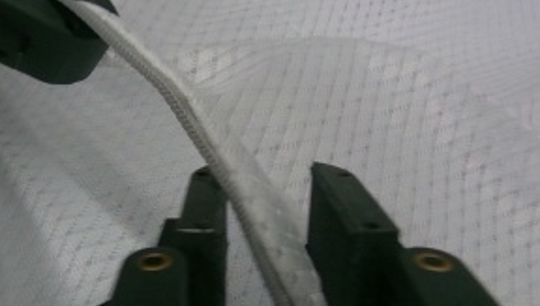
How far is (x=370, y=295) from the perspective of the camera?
73mm

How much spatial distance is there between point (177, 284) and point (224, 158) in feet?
0.133

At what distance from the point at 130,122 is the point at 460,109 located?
0.443ft

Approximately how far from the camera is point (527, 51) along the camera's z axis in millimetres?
202

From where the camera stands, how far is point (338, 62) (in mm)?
185

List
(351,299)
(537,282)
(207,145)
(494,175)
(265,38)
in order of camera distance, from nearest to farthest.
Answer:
(351,299), (207,145), (537,282), (494,175), (265,38)

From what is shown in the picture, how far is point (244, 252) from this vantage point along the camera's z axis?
4.63 inches

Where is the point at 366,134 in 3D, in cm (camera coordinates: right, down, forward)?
(3.8, -0.7, 16.5)

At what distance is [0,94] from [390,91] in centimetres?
15.9

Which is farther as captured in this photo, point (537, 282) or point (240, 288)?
point (537, 282)

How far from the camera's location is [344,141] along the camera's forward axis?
16.2 centimetres

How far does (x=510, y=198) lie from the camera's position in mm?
156

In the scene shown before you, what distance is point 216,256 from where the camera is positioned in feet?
0.240

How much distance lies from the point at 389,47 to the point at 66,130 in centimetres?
14.4

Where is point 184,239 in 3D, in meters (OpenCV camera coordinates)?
(-0.016, 0.016, 0.073)

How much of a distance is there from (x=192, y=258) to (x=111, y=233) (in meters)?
0.067

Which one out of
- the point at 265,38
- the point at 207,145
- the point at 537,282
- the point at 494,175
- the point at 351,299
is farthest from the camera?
the point at 265,38

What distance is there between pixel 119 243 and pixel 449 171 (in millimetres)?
122

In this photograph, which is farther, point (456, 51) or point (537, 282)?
point (456, 51)

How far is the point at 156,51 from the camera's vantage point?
177 mm

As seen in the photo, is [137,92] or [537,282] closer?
[537,282]

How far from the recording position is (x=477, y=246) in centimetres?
14.4

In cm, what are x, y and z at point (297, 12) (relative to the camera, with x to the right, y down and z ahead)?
(1.3, -6.8, 20.1)
